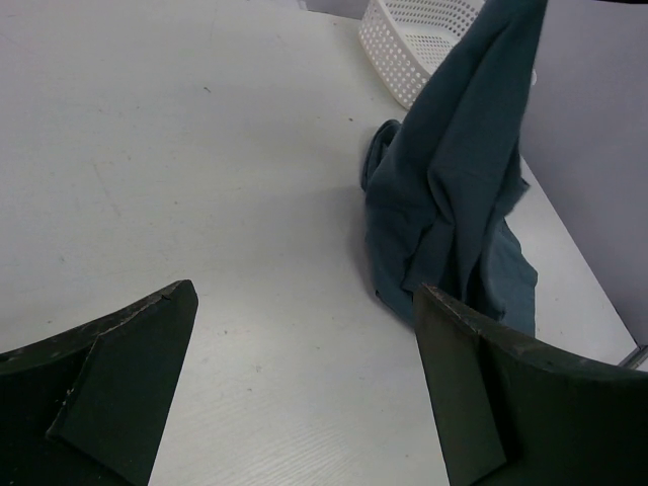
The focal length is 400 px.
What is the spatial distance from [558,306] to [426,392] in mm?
321

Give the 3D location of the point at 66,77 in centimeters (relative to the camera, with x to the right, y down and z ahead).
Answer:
(-25.3, -17.1, 39.8)

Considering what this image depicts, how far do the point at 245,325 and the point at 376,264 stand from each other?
0.162 m

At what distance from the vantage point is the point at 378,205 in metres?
0.464

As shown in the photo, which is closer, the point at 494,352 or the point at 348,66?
the point at 494,352

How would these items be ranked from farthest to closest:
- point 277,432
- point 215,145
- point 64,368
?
point 215,145 → point 277,432 → point 64,368

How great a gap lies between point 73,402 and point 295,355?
1.045 ft

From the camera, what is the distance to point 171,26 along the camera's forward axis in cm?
49.0

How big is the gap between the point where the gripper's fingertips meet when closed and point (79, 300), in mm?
256

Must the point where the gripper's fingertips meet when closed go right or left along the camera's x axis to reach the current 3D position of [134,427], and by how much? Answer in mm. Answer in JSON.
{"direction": "left", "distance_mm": 42}

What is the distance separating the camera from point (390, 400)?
16.29 inches

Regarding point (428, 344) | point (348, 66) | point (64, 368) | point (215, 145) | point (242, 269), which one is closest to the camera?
point (64, 368)

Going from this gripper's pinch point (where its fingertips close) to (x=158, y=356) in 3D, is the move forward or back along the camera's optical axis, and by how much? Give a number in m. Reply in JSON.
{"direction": "back", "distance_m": 0.031}

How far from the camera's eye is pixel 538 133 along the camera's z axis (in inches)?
31.13

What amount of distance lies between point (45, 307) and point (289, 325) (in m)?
0.208

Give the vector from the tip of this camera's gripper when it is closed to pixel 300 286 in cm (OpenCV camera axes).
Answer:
(-1.2, 2.5, 27.1)

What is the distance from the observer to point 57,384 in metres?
0.073

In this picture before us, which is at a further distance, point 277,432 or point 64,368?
point 277,432

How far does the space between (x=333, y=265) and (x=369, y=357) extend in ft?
0.352

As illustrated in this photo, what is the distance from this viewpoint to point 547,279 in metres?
0.633

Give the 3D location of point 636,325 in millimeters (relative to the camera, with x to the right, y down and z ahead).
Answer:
(587, 144, 721)

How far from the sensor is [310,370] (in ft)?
1.270

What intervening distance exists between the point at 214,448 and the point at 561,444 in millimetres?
316

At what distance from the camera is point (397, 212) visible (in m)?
0.459

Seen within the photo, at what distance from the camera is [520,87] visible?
0.325 metres

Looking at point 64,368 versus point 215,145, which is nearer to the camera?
point 64,368

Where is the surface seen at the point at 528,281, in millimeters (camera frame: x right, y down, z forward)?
(322, 53, 601)
